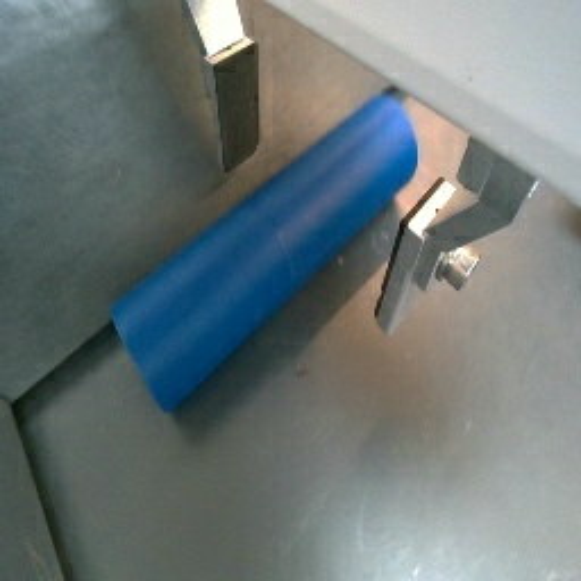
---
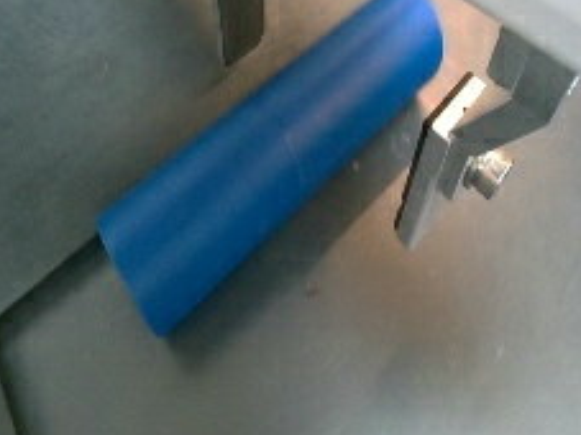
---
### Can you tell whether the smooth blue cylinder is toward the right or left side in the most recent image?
left

